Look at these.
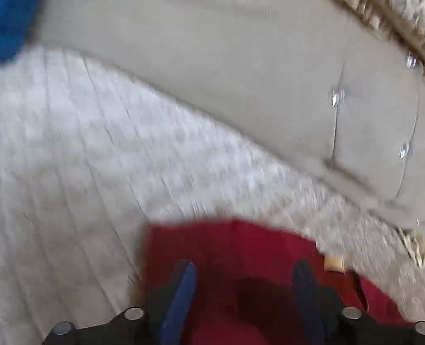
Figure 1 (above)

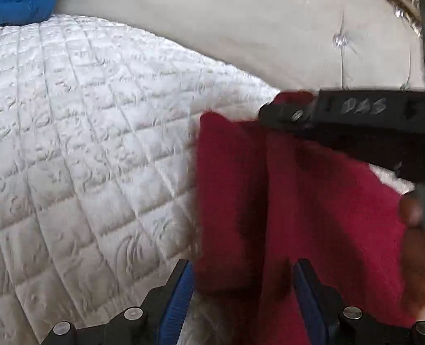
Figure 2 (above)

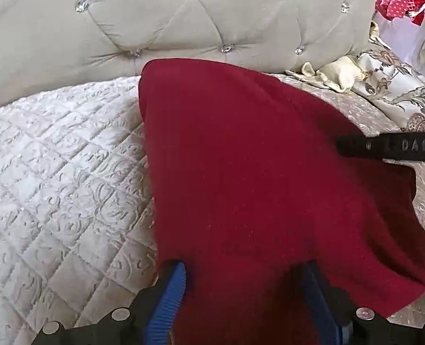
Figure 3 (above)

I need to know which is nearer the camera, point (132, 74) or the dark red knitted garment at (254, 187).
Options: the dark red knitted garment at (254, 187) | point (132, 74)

the dark red knitted garment at (254, 187)

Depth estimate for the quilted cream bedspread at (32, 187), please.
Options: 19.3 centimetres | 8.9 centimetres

19.3 centimetres

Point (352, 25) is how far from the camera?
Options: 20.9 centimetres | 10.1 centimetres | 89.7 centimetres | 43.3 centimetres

43.3 centimetres

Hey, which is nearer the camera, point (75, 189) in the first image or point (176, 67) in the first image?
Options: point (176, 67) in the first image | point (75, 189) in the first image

point (75, 189) in the first image

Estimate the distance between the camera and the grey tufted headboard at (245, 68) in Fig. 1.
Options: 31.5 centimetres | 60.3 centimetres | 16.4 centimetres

31.5 centimetres

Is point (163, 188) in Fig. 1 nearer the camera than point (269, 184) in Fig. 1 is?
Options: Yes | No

Yes

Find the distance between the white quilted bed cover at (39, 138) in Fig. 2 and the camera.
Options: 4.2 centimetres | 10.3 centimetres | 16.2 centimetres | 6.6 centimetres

16.2 centimetres

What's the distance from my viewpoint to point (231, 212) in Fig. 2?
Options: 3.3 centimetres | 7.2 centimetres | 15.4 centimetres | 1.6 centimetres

15.4 centimetres

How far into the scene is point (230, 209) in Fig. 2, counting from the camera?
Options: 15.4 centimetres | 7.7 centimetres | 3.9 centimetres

15.4 centimetres

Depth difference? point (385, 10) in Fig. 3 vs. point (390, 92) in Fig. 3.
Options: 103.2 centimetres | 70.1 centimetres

70.1 centimetres

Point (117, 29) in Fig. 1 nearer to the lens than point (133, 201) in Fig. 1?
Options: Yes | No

No

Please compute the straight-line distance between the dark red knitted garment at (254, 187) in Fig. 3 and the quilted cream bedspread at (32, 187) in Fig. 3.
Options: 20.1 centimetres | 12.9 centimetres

20.1 centimetres

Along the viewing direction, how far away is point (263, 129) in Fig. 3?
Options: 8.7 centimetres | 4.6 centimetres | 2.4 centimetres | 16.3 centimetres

16.3 centimetres

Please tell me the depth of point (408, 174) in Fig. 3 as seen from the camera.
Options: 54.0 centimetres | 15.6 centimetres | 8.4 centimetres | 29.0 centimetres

15.6 centimetres

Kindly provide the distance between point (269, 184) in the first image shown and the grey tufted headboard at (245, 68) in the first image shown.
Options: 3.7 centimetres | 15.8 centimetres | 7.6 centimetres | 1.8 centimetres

15.8 centimetres

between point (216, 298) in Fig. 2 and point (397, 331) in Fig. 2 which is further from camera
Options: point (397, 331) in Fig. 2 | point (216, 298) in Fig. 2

point (216, 298) in Fig. 2

